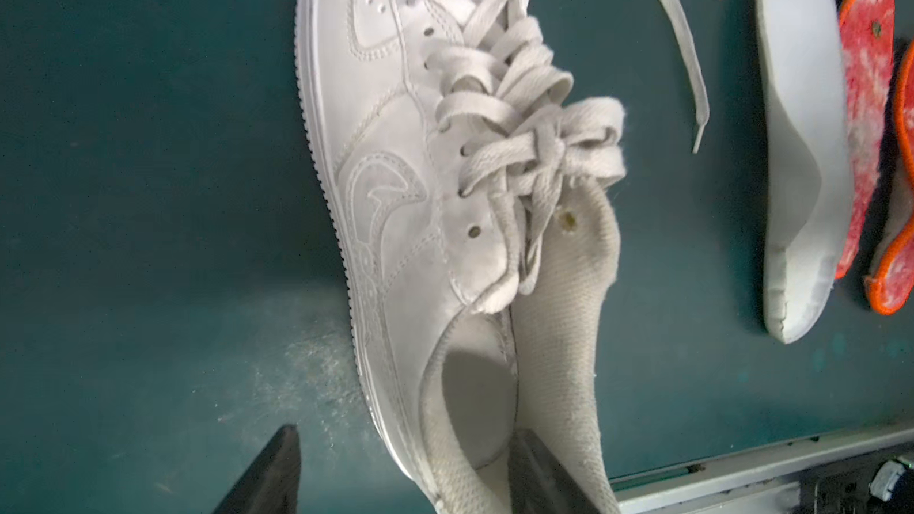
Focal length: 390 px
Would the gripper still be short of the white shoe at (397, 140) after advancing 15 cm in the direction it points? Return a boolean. False
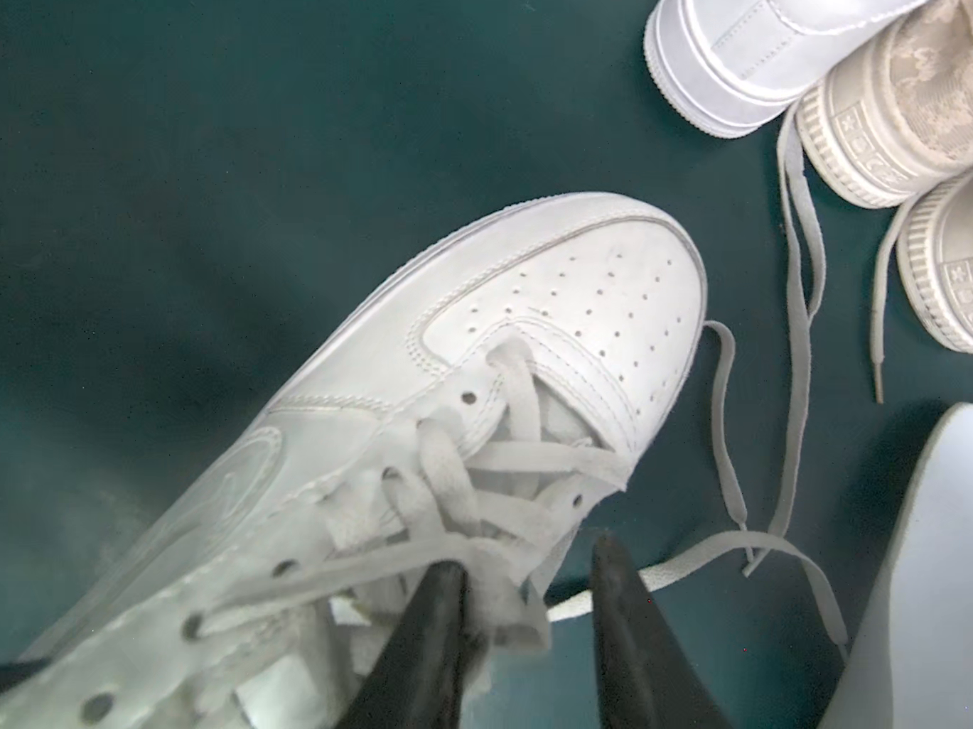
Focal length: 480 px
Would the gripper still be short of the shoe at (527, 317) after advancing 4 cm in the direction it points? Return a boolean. True
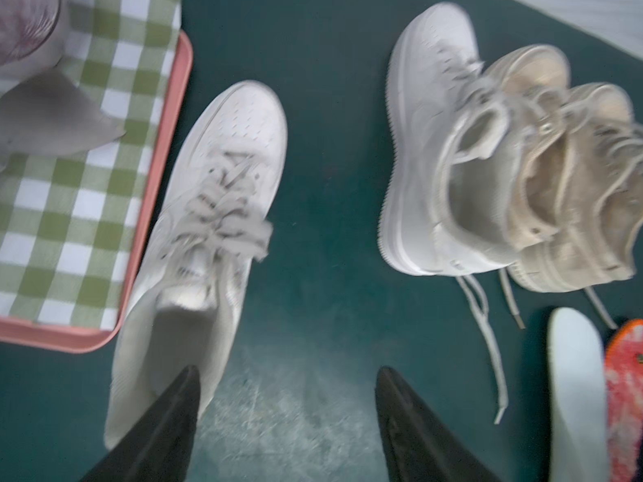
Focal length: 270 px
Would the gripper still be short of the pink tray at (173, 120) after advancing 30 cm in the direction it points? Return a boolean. False
